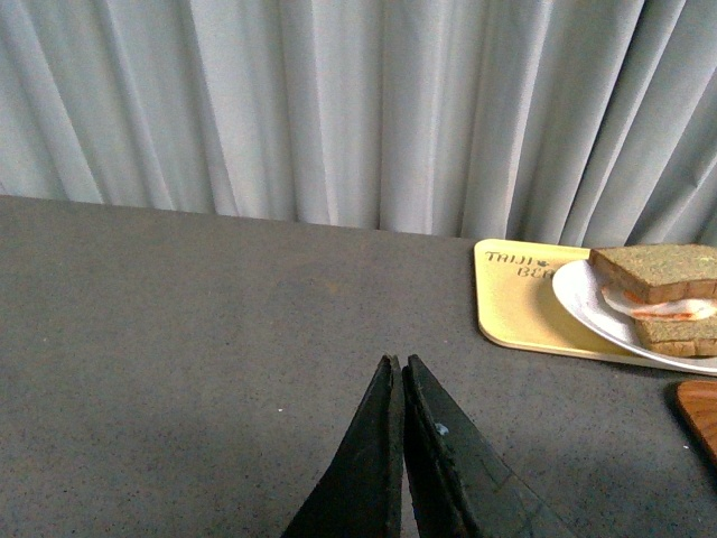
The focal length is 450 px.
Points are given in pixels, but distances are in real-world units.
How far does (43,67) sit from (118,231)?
0.246 metres

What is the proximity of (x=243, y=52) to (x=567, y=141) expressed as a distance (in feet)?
1.446

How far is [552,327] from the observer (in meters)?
0.493

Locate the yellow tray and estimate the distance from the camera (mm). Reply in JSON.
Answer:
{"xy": [518, 300], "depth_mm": 537}

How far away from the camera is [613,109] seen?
1.743ft

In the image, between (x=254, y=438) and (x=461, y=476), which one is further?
(x=254, y=438)

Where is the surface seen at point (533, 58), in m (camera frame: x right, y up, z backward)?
(0.203, 0.249, -0.511)

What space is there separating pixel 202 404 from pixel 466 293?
32.9 centimetres

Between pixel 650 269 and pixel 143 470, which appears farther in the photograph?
pixel 650 269

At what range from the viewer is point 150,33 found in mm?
587

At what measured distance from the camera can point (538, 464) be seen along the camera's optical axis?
1.149ft

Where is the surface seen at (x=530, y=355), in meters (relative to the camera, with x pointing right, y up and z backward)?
(0.177, -0.083, -0.457)

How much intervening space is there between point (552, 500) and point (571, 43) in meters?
0.495

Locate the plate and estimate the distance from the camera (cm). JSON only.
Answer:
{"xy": [585, 304], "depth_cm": 50.7}

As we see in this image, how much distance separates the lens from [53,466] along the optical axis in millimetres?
346

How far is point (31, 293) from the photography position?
0.546 metres

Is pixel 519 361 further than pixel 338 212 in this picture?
No

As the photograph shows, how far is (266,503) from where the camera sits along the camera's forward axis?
1.050 feet

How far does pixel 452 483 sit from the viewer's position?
0.063 metres
